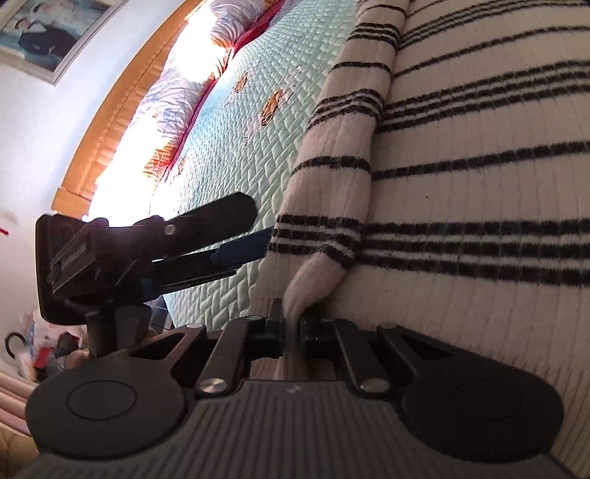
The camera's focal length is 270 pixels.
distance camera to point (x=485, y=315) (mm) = 82
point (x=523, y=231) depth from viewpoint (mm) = 78
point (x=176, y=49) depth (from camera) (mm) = 899
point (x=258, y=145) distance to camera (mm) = 351
